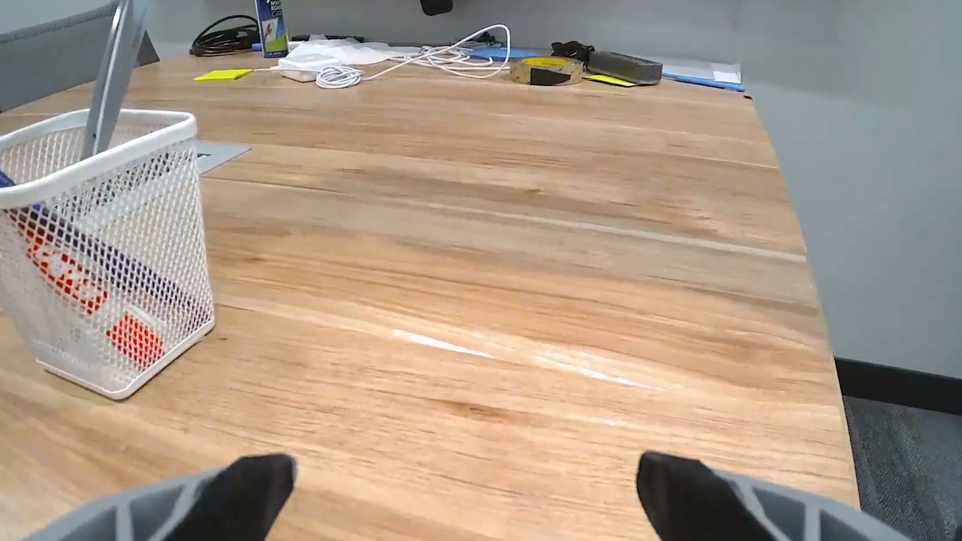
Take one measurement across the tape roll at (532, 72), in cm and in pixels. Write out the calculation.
Real span ≈ 11.0 cm
Edge pixels: (510, 71), (582, 71)
Span in pixels = 582 - 510 = 72 px
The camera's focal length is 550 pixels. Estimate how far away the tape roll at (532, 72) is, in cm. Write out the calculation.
Depth = focal length × real span / span in pixels = 550 × 11.0 / 72 = 84.0 cm
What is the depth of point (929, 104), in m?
0.926
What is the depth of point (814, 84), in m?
0.983
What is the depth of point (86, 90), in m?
0.887
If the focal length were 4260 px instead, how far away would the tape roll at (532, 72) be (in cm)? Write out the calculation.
Depth = focal length × real span / span in pixels = 4260 × 11.0 / 72 = 650.8 cm
